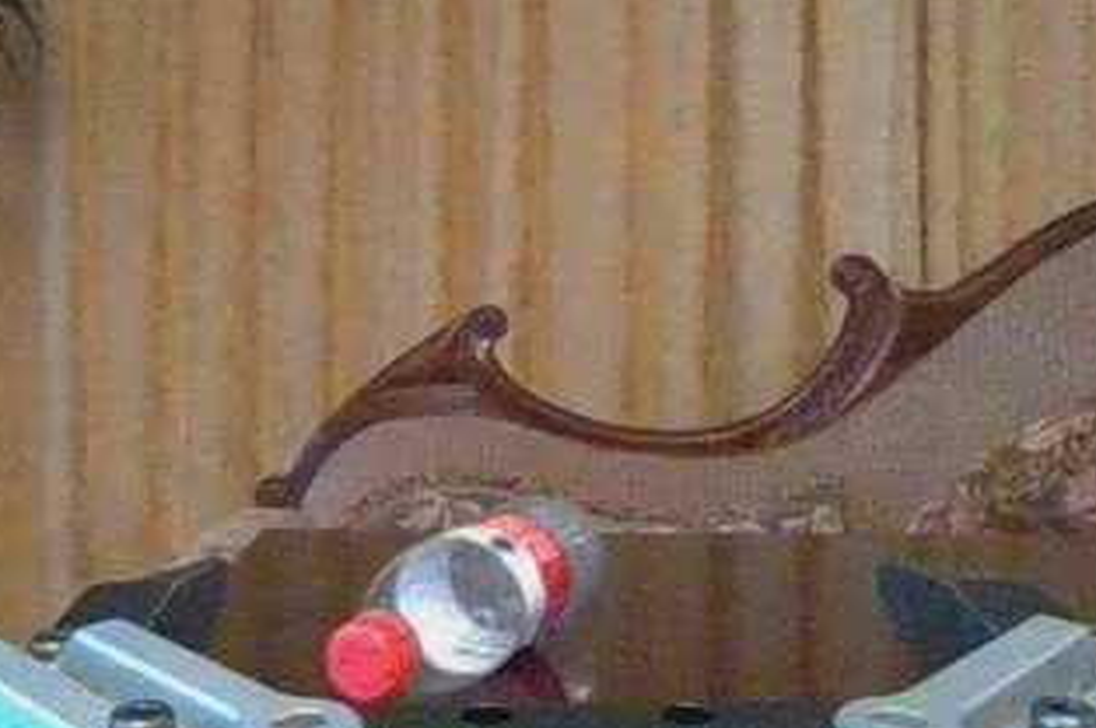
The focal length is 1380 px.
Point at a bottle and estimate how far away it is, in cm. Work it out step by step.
Location: (491, 582)
Endpoints: (421, 544), (500, 663)
Span in pixels = √((500 - 421)² + (663 - 544)²) = 143 px
Real span ≈ 6.4 cm
Depth = focal length · real span / span in pixels = 1380 · 6.4 / 143 = 61.8 cm
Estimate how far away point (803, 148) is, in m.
2.546
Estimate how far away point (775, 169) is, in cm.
254.2
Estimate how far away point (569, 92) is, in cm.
258.4
